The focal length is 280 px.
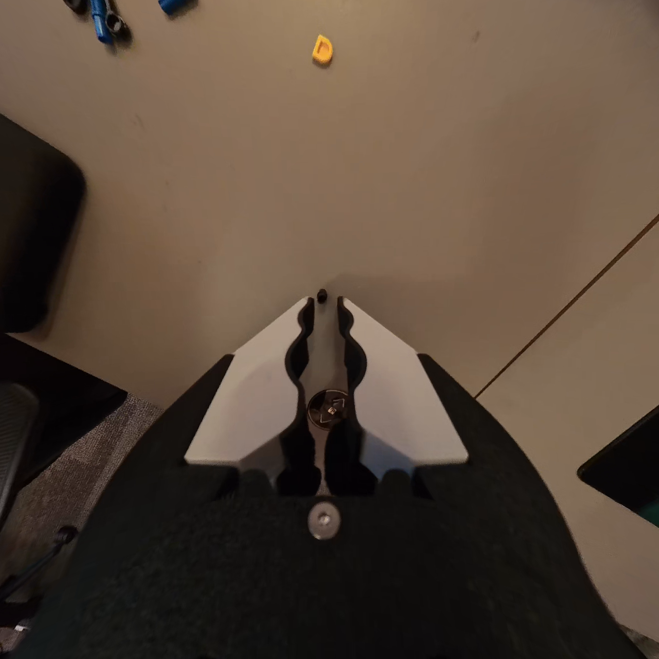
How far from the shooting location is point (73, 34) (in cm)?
12.1

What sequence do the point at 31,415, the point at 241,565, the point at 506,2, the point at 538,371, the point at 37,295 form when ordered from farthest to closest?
the point at 31,415
the point at 538,371
the point at 37,295
the point at 506,2
the point at 241,565

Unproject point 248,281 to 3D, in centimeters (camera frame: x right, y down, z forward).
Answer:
(-4.7, -2.8, 16.2)

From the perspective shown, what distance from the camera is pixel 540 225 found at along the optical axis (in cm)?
15.4

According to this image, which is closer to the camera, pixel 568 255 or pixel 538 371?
pixel 568 255

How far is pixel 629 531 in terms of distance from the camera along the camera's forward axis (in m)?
0.248

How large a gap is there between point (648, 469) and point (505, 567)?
295 mm

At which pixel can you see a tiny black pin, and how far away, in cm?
(322, 296), 15.8 cm

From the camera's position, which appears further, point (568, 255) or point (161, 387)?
point (161, 387)

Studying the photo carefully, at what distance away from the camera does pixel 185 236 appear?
152 millimetres

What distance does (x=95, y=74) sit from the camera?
4.97 inches

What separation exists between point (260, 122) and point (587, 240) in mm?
188

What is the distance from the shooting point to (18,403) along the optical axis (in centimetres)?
21.5

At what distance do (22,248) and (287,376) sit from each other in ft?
0.505

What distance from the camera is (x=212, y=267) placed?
0.519 ft

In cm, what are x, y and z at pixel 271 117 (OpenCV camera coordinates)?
(-2.8, -10.2, 13.4)

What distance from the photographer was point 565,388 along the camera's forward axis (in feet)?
0.631

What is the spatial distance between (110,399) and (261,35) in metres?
0.500
